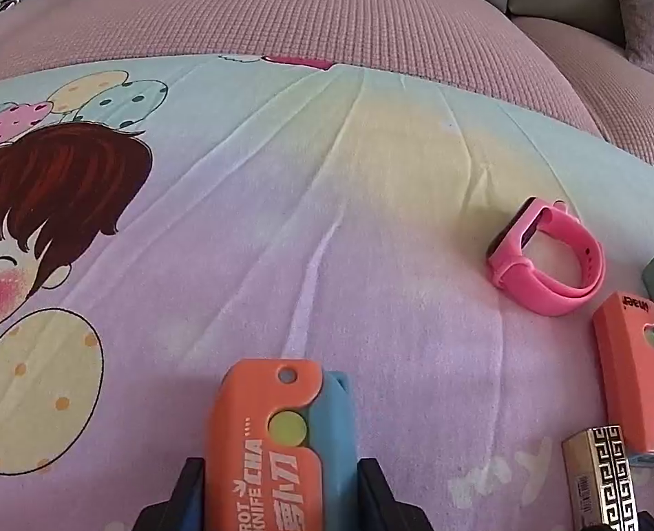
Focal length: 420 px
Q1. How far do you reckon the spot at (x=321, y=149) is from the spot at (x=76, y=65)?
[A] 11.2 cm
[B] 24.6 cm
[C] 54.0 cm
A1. B

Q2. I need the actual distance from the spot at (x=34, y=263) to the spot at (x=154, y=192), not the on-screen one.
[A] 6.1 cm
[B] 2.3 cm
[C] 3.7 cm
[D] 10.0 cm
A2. A

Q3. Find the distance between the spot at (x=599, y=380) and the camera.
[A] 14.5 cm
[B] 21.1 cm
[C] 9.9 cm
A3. A

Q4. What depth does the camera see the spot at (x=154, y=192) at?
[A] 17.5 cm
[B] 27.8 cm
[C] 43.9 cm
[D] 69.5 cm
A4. A

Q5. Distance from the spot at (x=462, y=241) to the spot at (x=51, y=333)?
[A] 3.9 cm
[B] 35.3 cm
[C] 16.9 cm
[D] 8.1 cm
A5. C

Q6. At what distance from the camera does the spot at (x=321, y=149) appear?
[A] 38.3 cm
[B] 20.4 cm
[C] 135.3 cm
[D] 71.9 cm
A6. B

